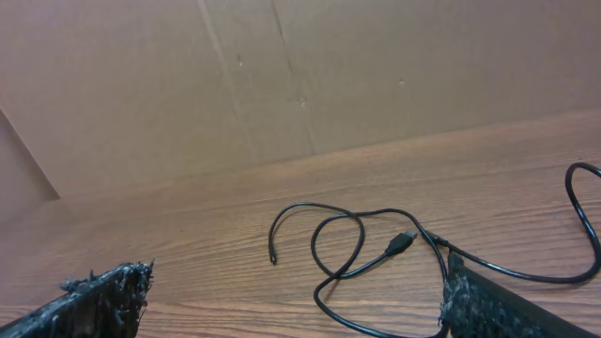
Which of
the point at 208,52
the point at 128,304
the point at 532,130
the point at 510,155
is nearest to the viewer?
the point at 128,304

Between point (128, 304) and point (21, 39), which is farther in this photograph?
point (21, 39)

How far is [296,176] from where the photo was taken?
1.930 ft

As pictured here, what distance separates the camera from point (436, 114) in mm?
562

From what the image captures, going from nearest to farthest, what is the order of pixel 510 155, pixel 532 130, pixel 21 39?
pixel 510 155 < pixel 532 130 < pixel 21 39

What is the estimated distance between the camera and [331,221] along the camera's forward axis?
0.431 meters

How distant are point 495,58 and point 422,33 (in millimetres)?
127

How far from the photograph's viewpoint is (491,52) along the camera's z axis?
49.8 centimetres

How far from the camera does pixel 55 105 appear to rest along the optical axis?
76.2cm

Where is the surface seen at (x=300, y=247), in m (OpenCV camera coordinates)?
(0.004, 0.104, 0.399)

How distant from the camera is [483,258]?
302 mm

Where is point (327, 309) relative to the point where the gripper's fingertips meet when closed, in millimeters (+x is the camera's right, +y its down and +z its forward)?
(28, 99, 191)

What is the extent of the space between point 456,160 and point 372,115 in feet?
0.592

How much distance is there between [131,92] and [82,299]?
738mm

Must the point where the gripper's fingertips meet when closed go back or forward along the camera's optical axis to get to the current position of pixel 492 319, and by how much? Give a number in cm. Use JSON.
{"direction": "back", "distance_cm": 2.3}

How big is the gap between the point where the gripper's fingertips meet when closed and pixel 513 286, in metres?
0.267

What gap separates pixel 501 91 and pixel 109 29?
77.7 cm

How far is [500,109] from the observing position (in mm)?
533

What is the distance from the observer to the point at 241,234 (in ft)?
1.530

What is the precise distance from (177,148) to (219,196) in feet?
0.686

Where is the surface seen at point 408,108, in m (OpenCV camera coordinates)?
(0.208, -0.111, 0.569)

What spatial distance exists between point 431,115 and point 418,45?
129 millimetres

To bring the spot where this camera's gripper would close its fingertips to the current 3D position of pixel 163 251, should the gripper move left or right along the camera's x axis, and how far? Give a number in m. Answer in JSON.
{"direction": "left", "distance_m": 0.215}

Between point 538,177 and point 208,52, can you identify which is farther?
point 208,52

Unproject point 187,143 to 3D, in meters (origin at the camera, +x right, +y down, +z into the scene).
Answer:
(-0.262, -0.058, 0.721)

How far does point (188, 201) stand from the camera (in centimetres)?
63.2
